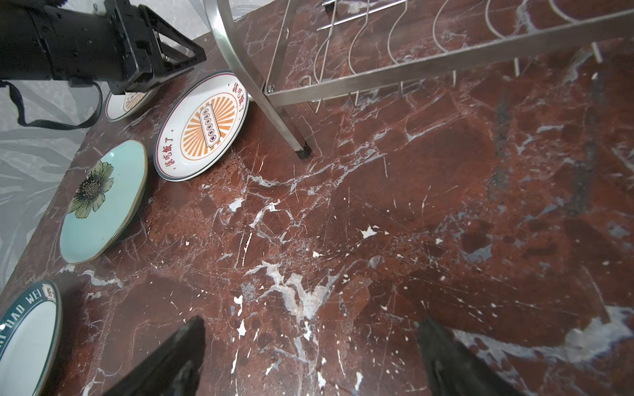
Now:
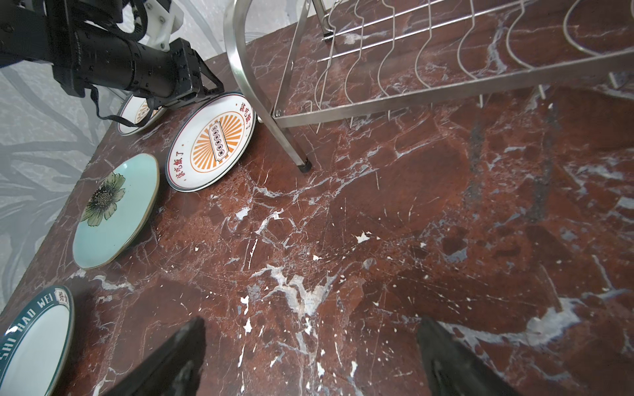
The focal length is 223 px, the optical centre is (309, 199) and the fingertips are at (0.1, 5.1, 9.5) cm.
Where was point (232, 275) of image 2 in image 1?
[225, 272]
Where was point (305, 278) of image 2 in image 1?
[304, 276]
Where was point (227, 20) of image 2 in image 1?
out of view
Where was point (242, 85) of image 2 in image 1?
[227, 55]
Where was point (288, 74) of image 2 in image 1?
[282, 45]
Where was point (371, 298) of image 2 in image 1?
[379, 301]
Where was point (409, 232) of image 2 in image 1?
[422, 227]
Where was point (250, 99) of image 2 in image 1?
[239, 74]
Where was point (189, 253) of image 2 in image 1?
[179, 248]
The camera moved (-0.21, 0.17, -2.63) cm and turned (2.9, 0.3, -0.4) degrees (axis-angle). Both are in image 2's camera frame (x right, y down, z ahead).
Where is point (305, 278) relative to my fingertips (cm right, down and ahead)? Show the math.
In image 1: (304, 276)
Lens distortion: small, but non-square pixels can throw off triangulation
Estimated depth ≈ 22.3 cm
Right of the camera ≈ -0.4 cm
Down from the camera ≈ 7.3 cm
Offset = (right, down, depth) - fingertips = (-0.4, 7.3, 22.3) - (0.1, 5.1, 9.5) = (-0.5, 2.2, 12.8) cm
Would closing now pinch that exact spot? no
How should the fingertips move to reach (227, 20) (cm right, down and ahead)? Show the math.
In image 1: out of view, so can't triangulate
Estimated depth ≈ 17.3 cm
Right of the camera ≈ -6.4 cm
Down from the camera ≈ -13.0 cm
Offset = (right, down, depth) - fingertips = (-6.4, -13.0, 17.3) - (0.1, 5.1, 9.5) = (-6.5, -18.1, 7.8) cm
Would closing now pinch that exact spot? no
